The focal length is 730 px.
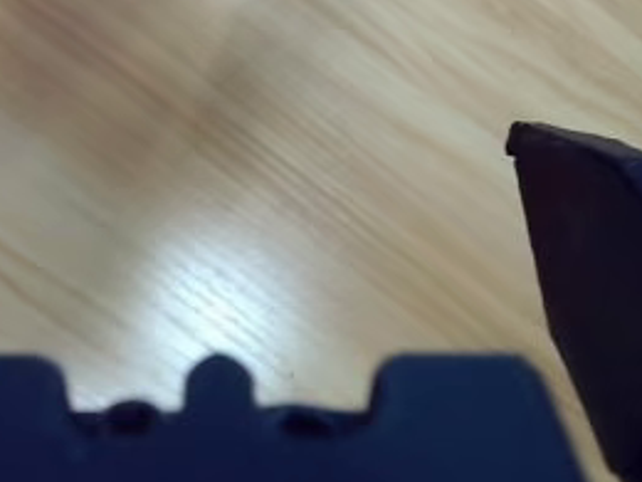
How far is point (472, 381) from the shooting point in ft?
0.197

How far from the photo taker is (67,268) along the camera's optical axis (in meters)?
0.254

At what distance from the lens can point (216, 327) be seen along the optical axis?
0.270 metres

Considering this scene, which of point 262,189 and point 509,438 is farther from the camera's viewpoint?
point 262,189

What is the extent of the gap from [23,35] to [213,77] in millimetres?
70

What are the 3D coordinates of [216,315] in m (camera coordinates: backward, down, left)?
(-0.270, 0.027, 0.039)

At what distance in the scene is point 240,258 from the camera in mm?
271

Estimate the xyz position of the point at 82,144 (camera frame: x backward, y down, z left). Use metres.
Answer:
(-0.252, -0.034, 0.085)

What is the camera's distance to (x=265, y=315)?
275mm

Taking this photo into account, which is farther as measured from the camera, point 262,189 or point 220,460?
point 262,189

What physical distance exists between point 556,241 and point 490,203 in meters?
0.185

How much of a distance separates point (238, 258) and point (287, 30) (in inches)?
3.40

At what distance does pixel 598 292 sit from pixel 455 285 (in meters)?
0.191

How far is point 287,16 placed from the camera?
0.878 feet

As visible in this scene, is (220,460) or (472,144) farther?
(472,144)

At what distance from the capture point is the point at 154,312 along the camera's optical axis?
264 mm

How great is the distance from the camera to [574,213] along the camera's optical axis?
0.108 m

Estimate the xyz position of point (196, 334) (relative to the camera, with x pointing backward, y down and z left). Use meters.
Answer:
(-0.269, 0.034, 0.046)

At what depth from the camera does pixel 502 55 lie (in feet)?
0.954

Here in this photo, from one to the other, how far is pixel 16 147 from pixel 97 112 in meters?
0.031

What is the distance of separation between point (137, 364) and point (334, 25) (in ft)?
0.475
